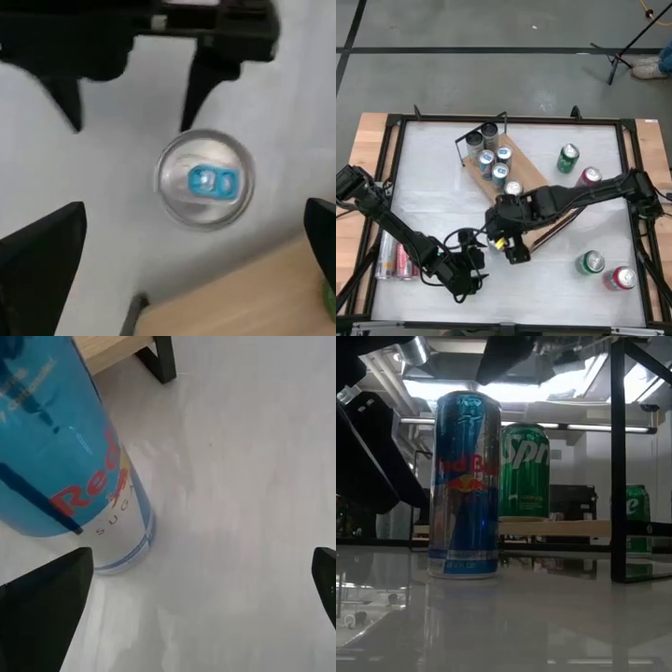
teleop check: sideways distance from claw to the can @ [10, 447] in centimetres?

5.0 cm to the left to line up with the can @ [10, 447].

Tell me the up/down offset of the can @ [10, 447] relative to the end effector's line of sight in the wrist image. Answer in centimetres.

Roughly 4.4 cm up.

